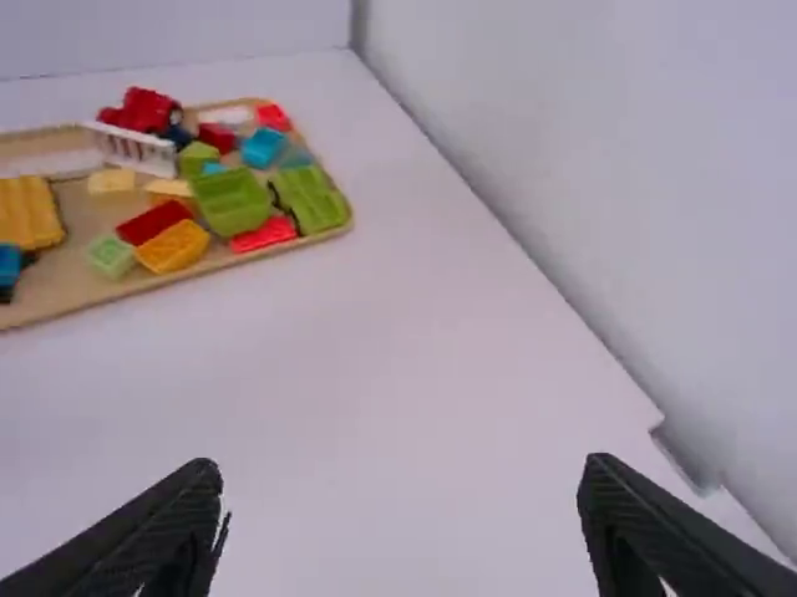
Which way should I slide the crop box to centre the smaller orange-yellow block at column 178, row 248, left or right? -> Left.
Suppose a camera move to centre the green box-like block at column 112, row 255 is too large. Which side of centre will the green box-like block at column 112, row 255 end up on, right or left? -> Right.
